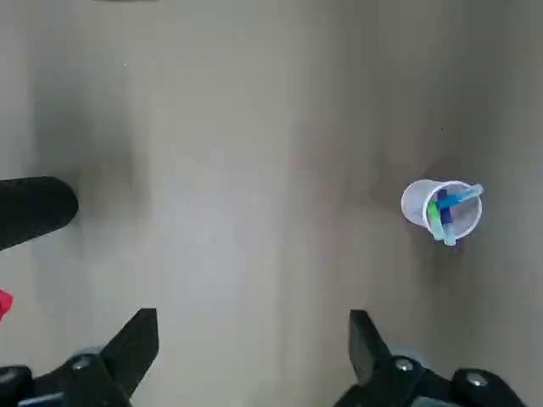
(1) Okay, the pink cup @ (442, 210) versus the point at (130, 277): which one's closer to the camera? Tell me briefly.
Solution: The pink cup @ (442, 210) is closer.
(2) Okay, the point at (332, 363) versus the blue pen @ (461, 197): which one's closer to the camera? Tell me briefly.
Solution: The blue pen @ (461, 197) is closer.
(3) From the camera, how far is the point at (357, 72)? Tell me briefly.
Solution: Maybe 555 mm.
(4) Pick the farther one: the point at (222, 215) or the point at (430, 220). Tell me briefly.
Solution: That would be the point at (222, 215).
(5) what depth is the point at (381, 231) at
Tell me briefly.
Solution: Approximately 602 mm.
